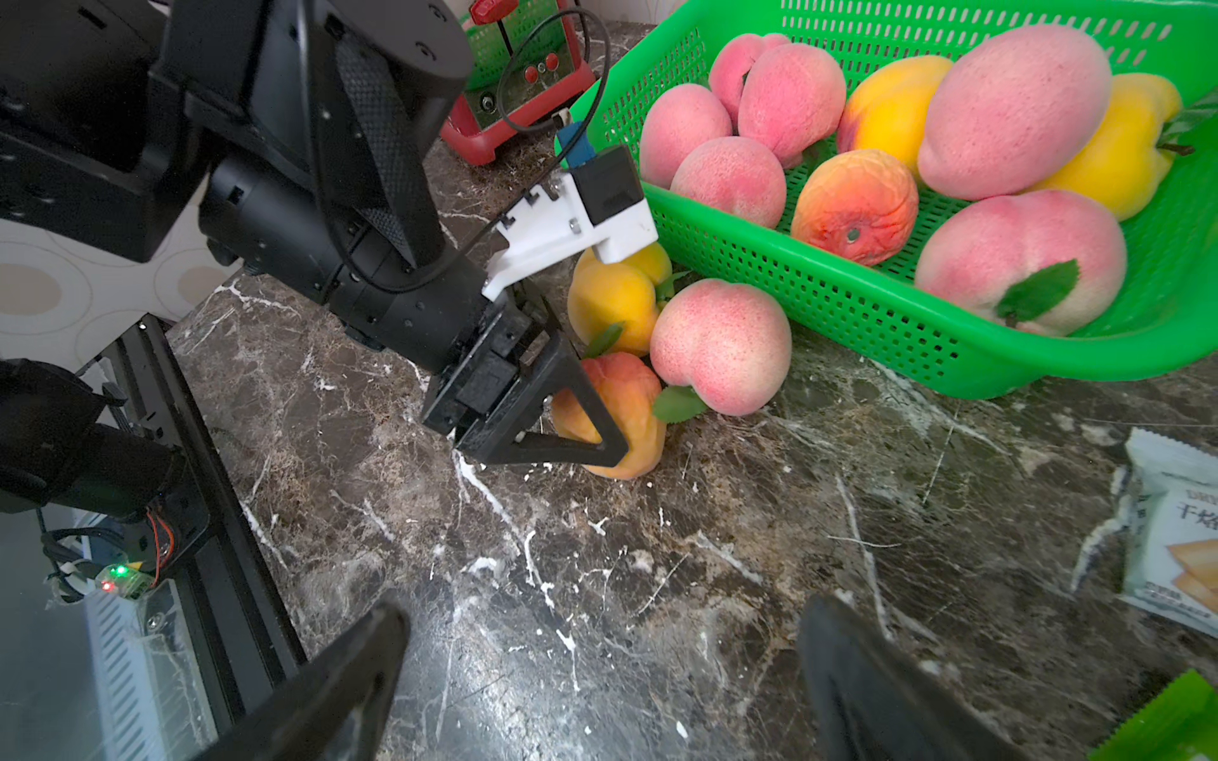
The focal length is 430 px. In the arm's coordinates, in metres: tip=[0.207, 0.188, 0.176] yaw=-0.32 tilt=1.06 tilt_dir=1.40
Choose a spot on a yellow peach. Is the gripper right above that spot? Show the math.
Yellow peach: pixel (613, 302)
Spot straight below the gripper: (684, 652)
Offset right in the image: about -0.023 m
Offset up in the image: about 0.179 m
Image right, in the arm's axes = (cos(yaw), sin(yaw)) = (cos(-0.32), sin(-0.32)) = (0.949, -0.315)
Image up, in the arm's axes = (-sin(yaw), cos(yaw)) = (0.315, 0.949)
Move = offset right * image right + offset up * image up = -0.023 * (0.949, -0.315) + 0.179 * (0.315, 0.949) = (0.035, 0.177) m
Target = tip + move = (0.207, 0.188) + (0.035, 0.177) = (0.242, 0.365) m
Distance to move = sqrt(0.035^2 + 0.177^2) = 0.180 m
Lined up (within 0.02 m)? 0.180 >= 0.02, so no
